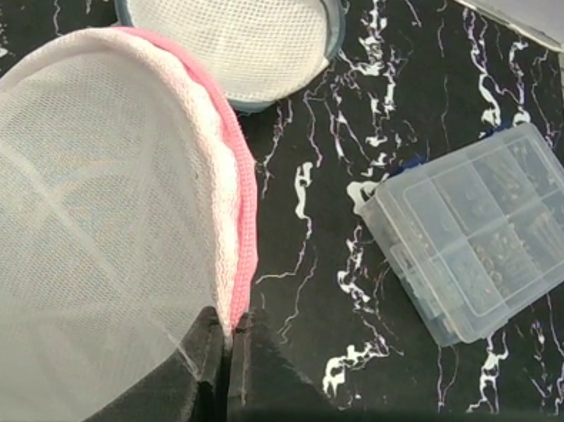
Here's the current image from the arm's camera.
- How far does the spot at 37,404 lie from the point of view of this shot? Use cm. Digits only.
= 18.4
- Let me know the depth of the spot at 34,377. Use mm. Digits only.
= 184
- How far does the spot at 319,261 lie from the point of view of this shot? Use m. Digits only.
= 0.464
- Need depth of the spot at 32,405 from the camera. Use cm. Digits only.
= 18.5
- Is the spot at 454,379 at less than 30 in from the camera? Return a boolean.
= true
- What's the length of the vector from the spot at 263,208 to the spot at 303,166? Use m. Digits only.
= 0.057
